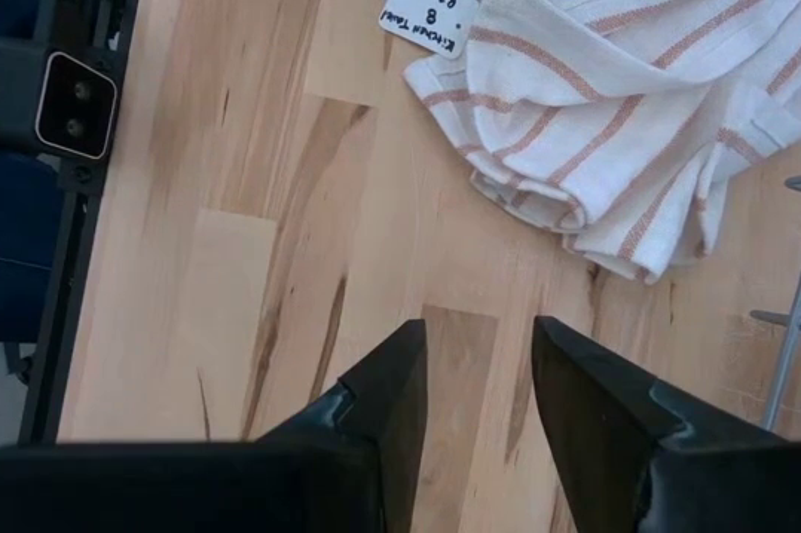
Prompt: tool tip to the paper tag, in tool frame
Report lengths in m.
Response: You'd move 0.014 meters left, 0.084 meters up and 0.197 meters forward.

